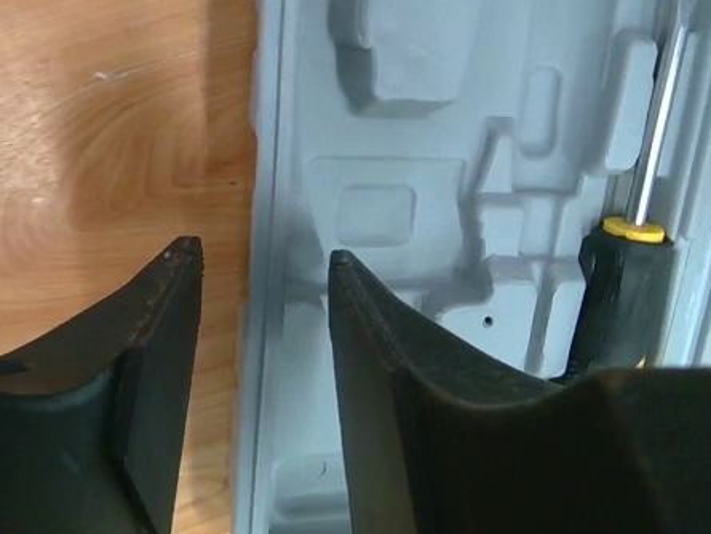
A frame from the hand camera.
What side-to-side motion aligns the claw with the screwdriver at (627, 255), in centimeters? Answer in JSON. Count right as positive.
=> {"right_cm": 9.2}
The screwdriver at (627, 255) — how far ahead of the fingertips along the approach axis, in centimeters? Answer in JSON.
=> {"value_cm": 0.6}
